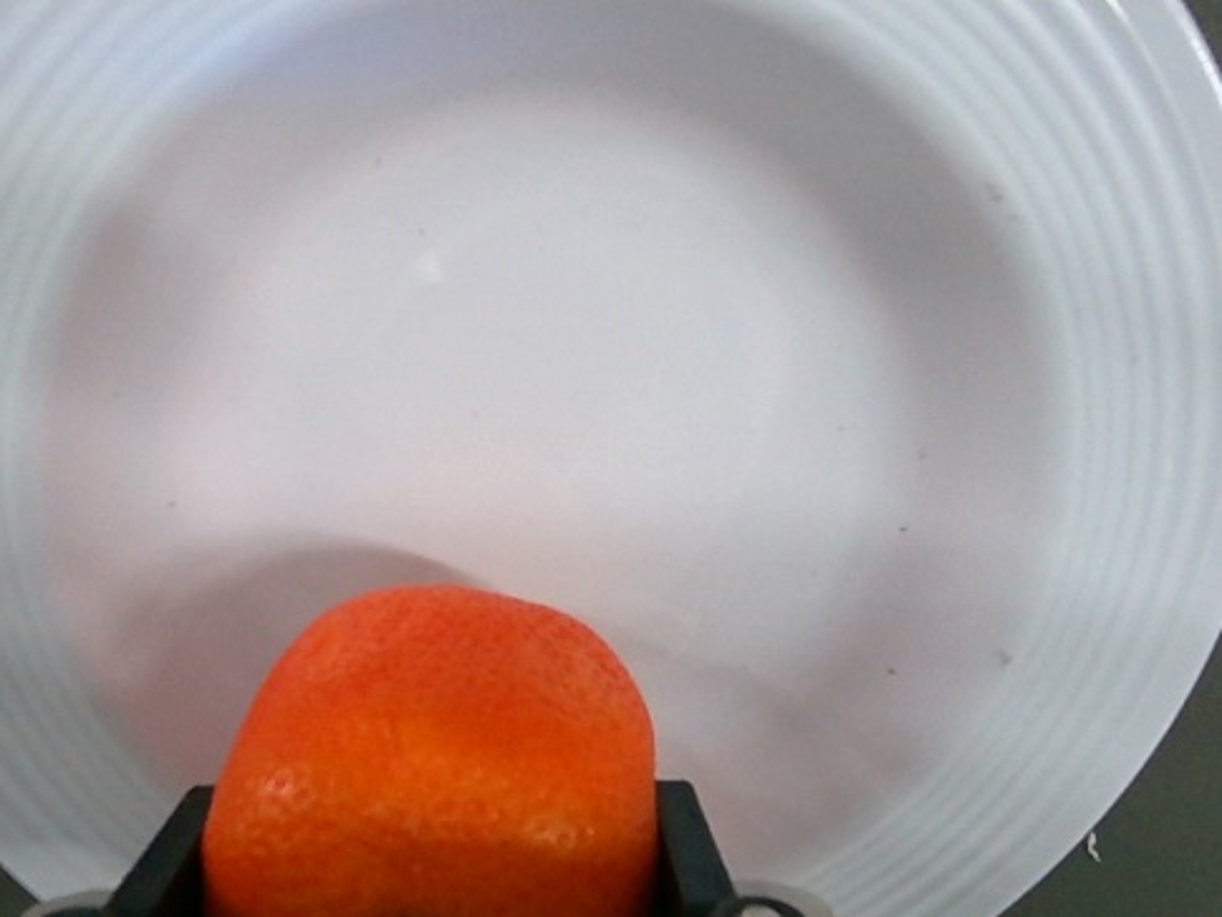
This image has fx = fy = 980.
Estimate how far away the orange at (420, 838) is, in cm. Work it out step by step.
Real size ~ 5.9 cm
Opposite edges: (205, 838), (655, 838)
Size in the image = 655 - 205 = 450 px
Distance from the camera = focal length * real size / size in the image = 980 * 5.9 / 450 = 12.8 cm
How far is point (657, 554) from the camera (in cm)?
17.2
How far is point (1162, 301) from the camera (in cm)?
14.1
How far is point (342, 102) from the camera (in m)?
0.143
